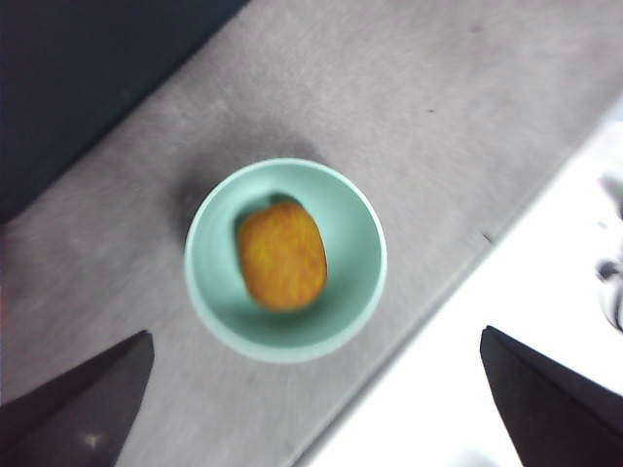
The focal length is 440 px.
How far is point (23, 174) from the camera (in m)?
0.285
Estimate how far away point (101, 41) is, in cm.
28.9
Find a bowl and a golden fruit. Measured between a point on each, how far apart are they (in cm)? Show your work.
Bowl: pixel (209, 292), depth ≈ 27.0 cm
Golden fruit: pixel (281, 255), depth ≈ 27.3 cm
Difference across the image ≈ 4.9 cm
Depth difference = 27.3 - 27.0 = 0.3 cm
Total distance = sqrt(difference across the image^2 + depth difference^2) = sqrt(4.9^2 + 0.3^2) = 4.9 cm
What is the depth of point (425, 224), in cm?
33.6
